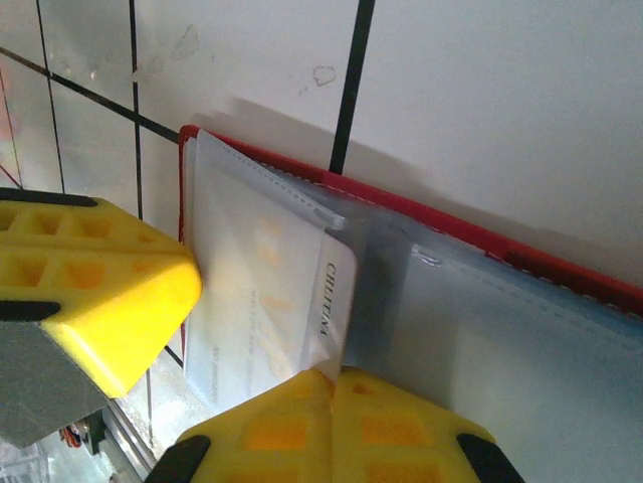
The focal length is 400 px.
Input: depth from camera for the spot at pixel (334, 309)
(in centimetres)
Output: Close to 8.0 centimeters.
Input: Out of the spot at pixel (388, 198) and the spot at pixel (43, 58), which is closer in?
Output: The spot at pixel (388, 198), it seems.
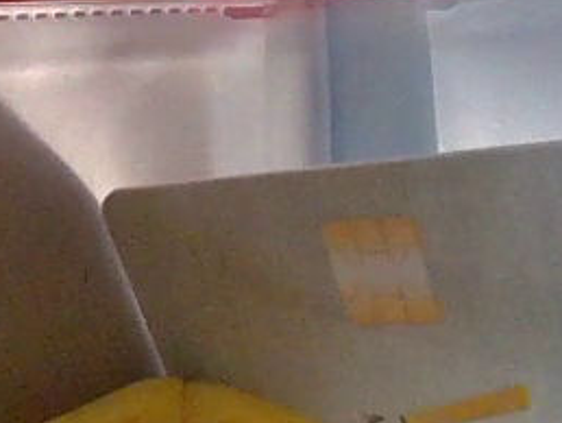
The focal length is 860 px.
Input: depth from camera for the spot at pixel (151, 336)
(in centimetres)
Output: Close to 9.2 centimeters.
Input: Out of the spot at pixel (312, 35) and the spot at pixel (53, 197), which is closer in?
Output: The spot at pixel (53, 197), it seems.
